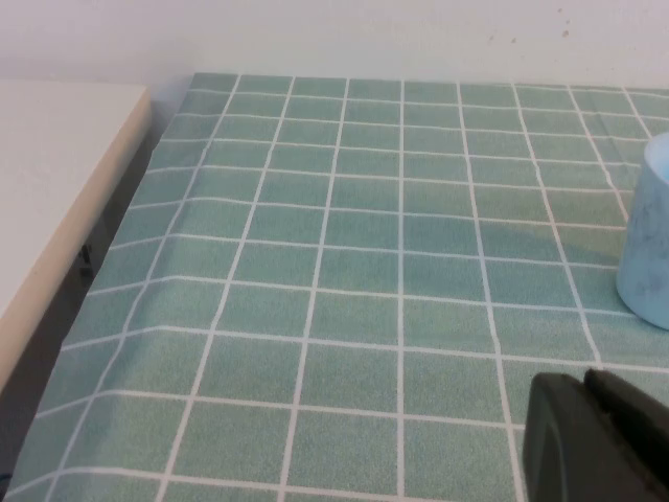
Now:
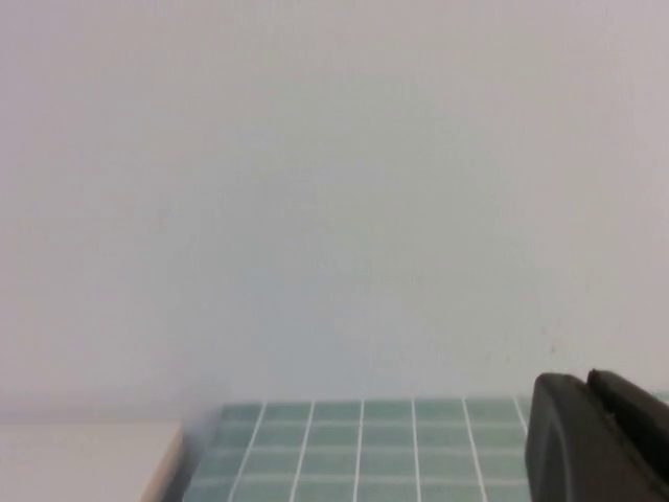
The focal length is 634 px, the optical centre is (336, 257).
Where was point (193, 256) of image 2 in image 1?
out of view
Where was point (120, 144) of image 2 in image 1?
out of view
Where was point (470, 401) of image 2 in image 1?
[465, 85]
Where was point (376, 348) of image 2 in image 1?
[369, 14]
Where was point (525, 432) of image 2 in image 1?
[519, 115]
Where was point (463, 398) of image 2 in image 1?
[458, 83]
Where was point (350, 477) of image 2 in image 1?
[331, 146]
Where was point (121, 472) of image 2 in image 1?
[84, 127]
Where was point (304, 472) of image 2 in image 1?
[282, 139]
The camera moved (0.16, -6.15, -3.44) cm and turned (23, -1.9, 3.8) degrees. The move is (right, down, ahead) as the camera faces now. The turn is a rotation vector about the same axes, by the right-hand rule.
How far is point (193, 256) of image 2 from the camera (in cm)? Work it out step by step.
Match in image 1: out of view, so can't triangulate
Estimated depth ≈ 53.4 cm
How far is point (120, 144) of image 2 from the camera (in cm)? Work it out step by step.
Match in image 1: out of view, so can't triangulate
Estimated depth ≈ 50.6 cm
